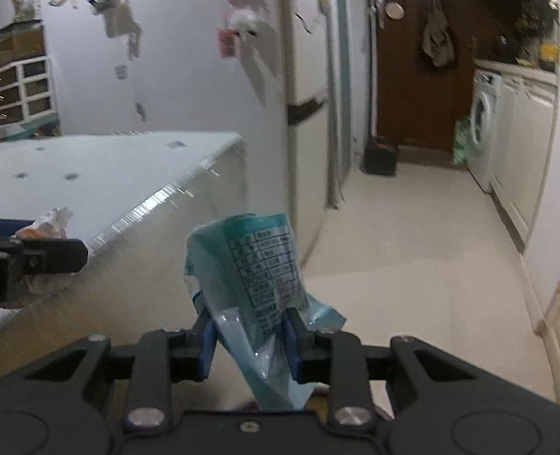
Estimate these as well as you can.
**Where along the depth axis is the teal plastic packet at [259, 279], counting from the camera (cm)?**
Somewhere near 12.6 centimeters.

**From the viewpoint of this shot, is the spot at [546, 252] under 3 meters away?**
Yes.

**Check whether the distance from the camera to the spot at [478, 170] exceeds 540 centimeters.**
No.

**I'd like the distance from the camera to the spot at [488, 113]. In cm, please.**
About 203.8 centimeters from the camera.

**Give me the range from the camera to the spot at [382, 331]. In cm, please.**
I'd say 120.6 centimeters.

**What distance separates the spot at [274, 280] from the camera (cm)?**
Looks like 12.9 centimeters.

